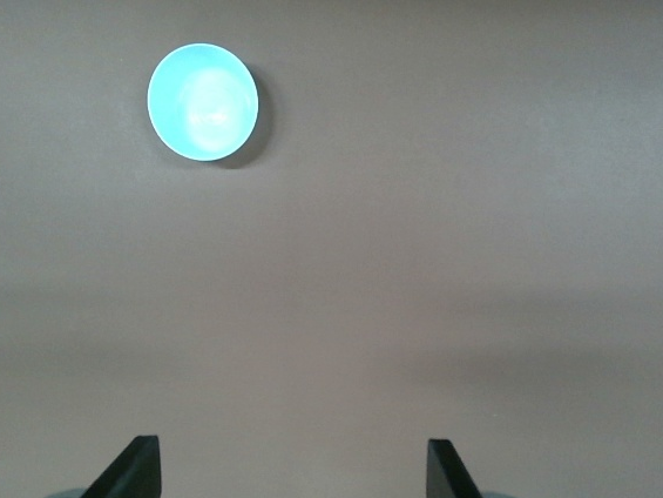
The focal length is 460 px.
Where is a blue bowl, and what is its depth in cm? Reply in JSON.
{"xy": [201, 88], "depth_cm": 51.9}
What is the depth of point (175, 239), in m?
0.555
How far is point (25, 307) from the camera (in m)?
0.575
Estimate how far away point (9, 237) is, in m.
0.560
